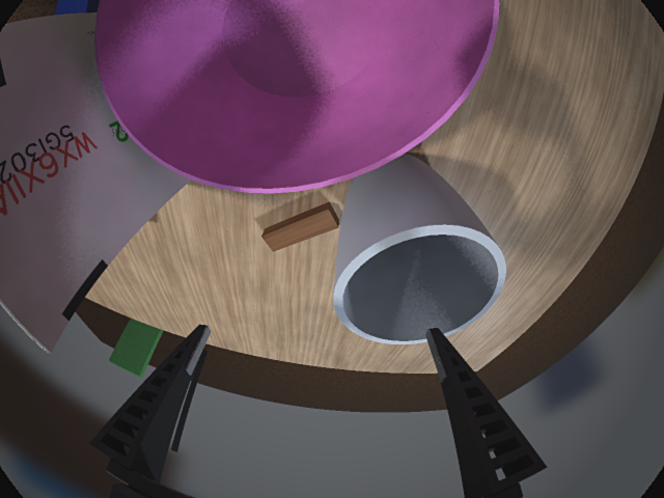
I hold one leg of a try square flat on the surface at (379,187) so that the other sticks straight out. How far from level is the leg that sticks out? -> 2 degrees
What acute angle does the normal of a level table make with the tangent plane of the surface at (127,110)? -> 2 degrees
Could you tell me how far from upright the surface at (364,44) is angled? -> 90 degrees
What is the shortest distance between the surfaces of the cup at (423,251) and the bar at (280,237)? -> 1.1 centimeters
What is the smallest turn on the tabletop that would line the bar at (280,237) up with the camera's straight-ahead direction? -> 60 degrees
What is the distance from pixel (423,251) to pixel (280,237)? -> 11.6 centimeters
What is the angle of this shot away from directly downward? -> 40 degrees
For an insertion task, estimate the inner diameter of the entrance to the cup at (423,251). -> 7.5 centimeters
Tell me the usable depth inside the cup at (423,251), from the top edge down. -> 9.7 centimeters
